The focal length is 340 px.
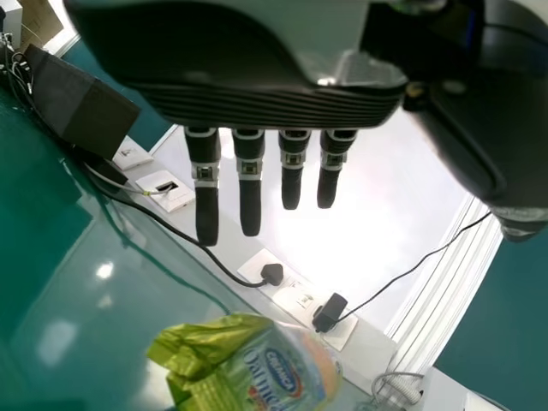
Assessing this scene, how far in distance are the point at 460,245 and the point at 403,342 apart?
0.731ft

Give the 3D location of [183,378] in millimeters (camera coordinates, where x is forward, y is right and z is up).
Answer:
(101, -33, -62)

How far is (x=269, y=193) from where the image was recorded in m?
0.694

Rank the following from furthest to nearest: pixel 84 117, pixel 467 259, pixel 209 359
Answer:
pixel 467 259 > pixel 84 117 > pixel 209 359

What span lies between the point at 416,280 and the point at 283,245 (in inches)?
10.49

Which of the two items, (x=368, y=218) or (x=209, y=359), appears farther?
(x=368, y=218)

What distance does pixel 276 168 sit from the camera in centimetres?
71.7

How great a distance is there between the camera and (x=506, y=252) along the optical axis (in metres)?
0.590

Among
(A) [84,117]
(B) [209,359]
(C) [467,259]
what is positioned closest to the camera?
(B) [209,359]

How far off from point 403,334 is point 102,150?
0.620 metres

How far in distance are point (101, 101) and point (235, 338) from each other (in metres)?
0.484

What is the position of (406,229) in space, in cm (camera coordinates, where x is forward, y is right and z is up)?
(63.7, 24.8, -6.4)

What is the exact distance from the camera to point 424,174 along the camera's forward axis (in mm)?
674

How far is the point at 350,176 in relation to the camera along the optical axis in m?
0.690

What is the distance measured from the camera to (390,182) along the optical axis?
67.7 centimetres

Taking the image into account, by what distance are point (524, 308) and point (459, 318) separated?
152 millimetres

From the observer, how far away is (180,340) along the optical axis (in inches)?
4.17

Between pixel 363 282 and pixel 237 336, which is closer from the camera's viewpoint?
pixel 237 336

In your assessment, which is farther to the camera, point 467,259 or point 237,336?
point 467,259

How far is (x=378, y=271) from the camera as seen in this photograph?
613 mm

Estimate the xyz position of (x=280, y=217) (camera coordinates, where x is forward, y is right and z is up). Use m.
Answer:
(0.672, -0.002, -0.040)

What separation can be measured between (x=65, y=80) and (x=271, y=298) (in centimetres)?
51.9

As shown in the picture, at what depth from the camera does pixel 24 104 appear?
0.496 meters
